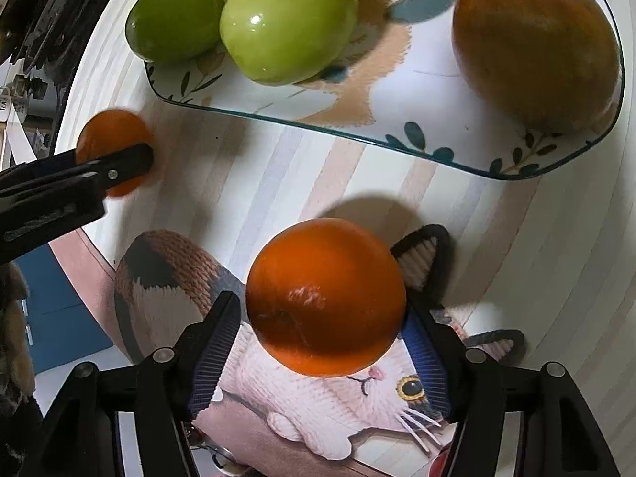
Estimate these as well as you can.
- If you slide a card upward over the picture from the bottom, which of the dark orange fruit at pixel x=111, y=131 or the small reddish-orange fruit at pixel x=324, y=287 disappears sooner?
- The small reddish-orange fruit
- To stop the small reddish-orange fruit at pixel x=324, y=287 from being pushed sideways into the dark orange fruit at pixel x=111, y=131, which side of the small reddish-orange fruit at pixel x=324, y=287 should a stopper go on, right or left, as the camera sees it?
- Left
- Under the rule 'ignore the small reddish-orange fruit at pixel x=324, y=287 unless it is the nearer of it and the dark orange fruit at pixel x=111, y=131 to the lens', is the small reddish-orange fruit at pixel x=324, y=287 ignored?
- No
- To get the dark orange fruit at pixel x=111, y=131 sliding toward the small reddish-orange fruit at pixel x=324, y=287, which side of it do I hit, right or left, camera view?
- Left
